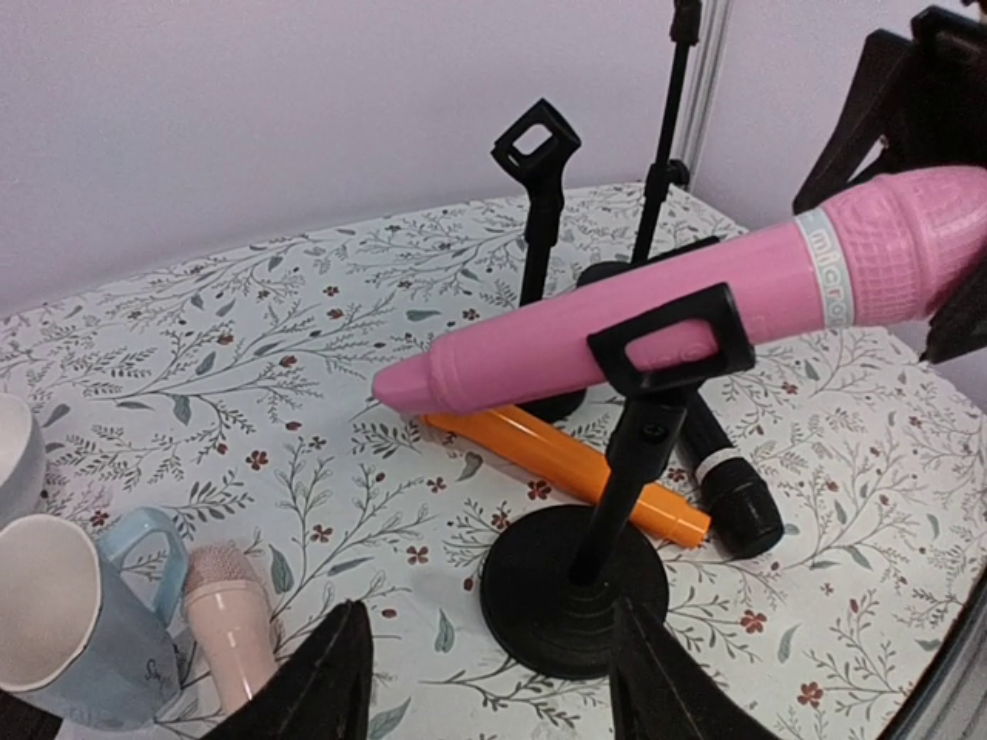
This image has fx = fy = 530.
Operator: In the tool frame, where vertically is the pink microphone at (879, 255) compared with the gripper's line of pointing?
Robot: up: 6.5 cm
Operator: how much do we translate the arm in the plane at right angles to the fingers to target the mug at (87, 654)
Robot: left: 15.2 cm, then down: 7.1 cm
Operator: What's the depth of the mug at (87, 654) in this frame?
Robot: 13.7 cm
Operator: How far forward along the tool axis does the pink microphone at (879, 255) sit relative to the gripper's fingertips?
Robot: 5.1 cm
Operator: Which way, and how far, should the hand shift sideways to be centered on the orange microphone at (509, 430)?
Robot: right: 1.3 cm
Operator: Lateral offset direction of the pink microphone at (879, 255) relative to the TCP: left or right?
Robot: right
